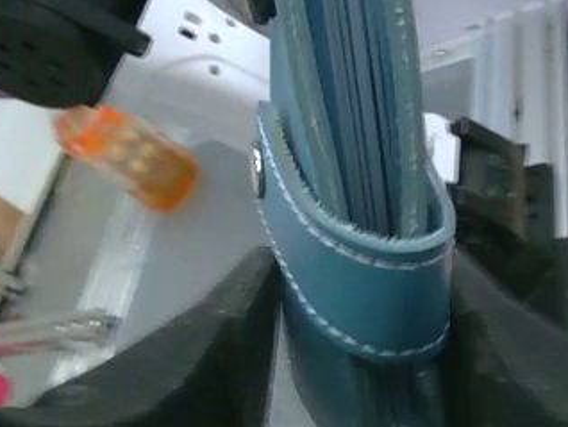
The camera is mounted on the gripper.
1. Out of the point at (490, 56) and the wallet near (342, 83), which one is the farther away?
the point at (490, 56)
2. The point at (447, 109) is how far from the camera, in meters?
0.667 m
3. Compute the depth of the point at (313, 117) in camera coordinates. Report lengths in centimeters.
10.1 cm
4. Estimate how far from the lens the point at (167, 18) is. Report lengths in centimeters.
34.9 cm
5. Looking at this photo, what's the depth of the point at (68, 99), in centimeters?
35.8 cm
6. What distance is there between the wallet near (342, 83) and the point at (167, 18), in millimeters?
269 mm
